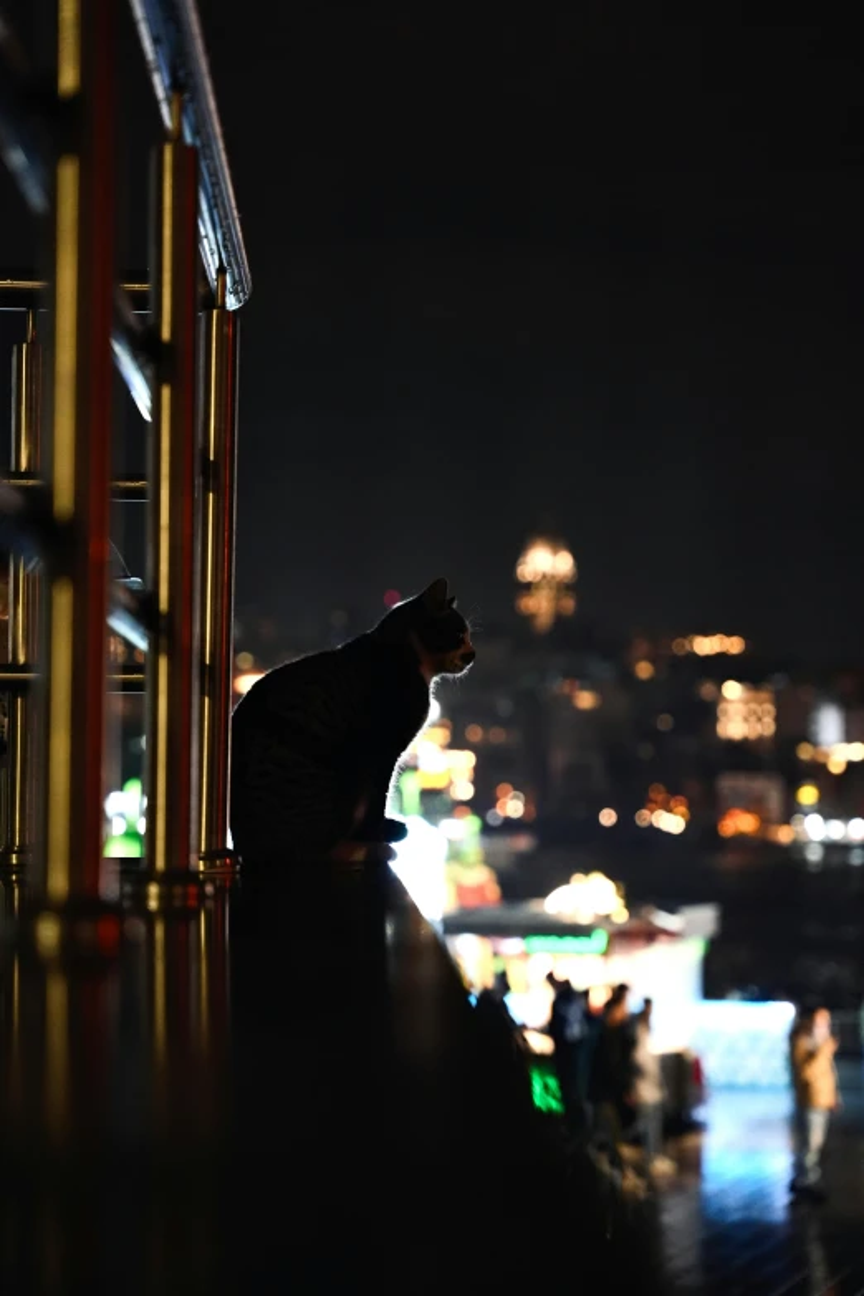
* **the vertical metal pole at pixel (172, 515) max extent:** 95cm
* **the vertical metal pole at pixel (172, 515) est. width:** 5cm
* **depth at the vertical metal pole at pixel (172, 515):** 334cm
